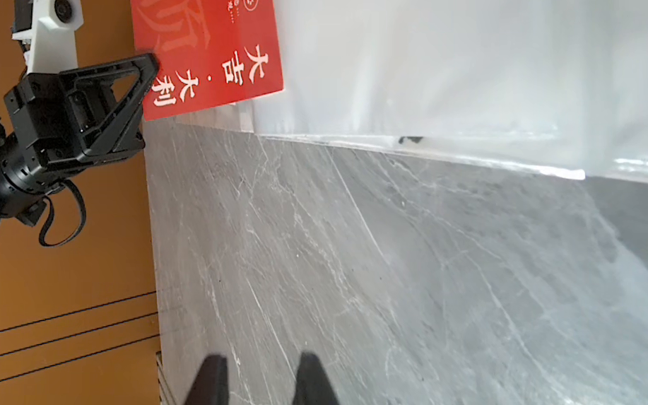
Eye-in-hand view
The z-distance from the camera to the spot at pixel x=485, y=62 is 152 mm.
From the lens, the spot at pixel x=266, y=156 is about 338 mm away.
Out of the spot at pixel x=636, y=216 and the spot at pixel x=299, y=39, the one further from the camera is the spot at pixel x=299, y=39.
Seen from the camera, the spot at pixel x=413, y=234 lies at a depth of 218 mm.
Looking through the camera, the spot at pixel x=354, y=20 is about 197 mm away.
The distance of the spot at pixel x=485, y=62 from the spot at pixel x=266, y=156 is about 208 mm.
